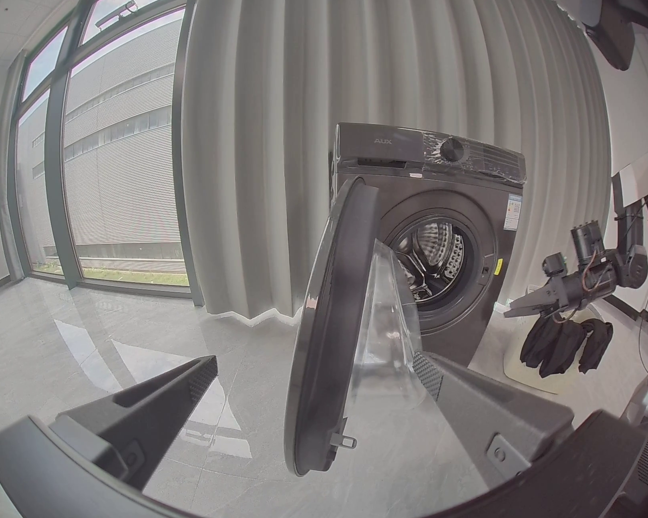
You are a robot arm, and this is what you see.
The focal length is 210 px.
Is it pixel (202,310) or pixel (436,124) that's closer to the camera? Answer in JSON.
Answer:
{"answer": "pixel (436,124)"}
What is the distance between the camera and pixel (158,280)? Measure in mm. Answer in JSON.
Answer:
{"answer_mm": 1269}
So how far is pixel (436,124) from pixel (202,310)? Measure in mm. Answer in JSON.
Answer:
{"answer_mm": 1612}
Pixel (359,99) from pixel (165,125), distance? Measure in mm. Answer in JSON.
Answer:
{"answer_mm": 1094}
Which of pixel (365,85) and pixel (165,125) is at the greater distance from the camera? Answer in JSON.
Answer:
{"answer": "pixel (165,125)"}
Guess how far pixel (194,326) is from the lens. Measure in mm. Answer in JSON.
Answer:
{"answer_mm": 962}
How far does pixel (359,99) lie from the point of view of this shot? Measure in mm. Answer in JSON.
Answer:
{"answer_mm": 764}
